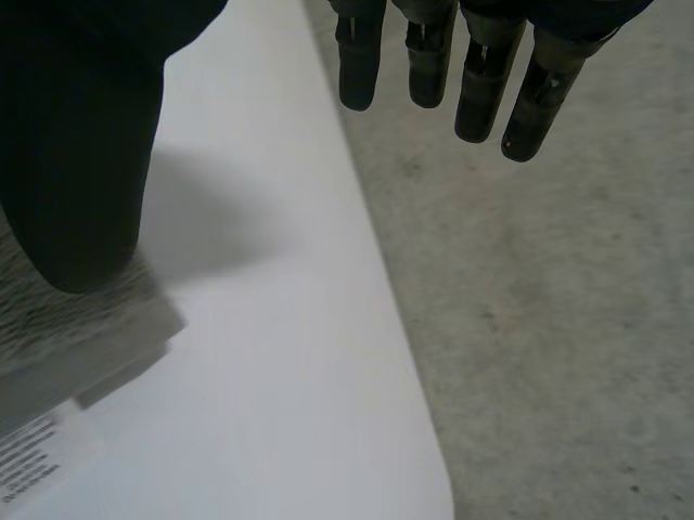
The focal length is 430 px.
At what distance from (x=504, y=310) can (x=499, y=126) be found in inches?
8.52

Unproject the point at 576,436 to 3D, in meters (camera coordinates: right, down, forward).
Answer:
(0.277, 0.213, 0.502)

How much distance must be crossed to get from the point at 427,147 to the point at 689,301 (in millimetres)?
326

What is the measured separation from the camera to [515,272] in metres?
0.503

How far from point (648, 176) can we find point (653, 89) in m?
0.087

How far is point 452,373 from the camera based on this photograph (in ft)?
1.791

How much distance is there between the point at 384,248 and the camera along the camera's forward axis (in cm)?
55.4

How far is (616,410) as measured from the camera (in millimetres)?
483

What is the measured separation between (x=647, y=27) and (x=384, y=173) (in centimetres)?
30.7

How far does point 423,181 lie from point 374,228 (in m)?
0.085

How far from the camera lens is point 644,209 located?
0.448m

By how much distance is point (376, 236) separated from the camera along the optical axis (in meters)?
0.554

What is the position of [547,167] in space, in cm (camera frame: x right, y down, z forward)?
(22.8, -10.0, 47.6)

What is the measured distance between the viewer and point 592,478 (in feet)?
1.647

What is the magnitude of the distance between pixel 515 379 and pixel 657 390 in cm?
14.6

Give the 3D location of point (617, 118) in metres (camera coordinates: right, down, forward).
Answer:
(0.289, -0.145, 0.445)

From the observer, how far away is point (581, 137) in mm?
460

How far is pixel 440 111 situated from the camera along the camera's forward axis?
50.9cm
